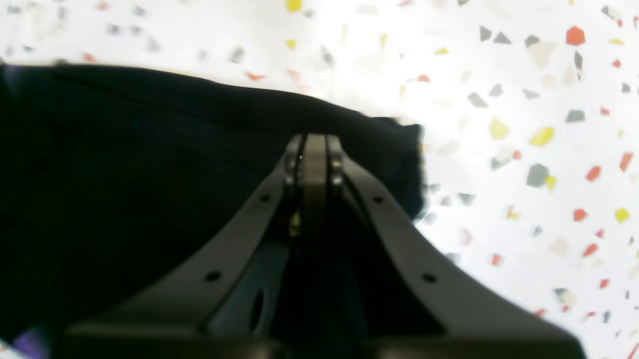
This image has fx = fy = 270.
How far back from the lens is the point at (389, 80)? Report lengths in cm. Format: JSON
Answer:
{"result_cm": 15.8}
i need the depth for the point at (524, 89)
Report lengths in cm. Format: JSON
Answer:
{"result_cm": 15.6}
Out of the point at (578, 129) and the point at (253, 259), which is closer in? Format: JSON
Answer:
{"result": "point at (253, 259)"}
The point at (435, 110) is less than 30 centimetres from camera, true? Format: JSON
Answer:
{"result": true}
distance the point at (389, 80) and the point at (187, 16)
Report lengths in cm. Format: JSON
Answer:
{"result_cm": 12.3}
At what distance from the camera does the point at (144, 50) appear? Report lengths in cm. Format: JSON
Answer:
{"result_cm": 16.0}
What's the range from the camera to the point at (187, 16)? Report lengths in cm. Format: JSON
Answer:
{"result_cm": 15.8}
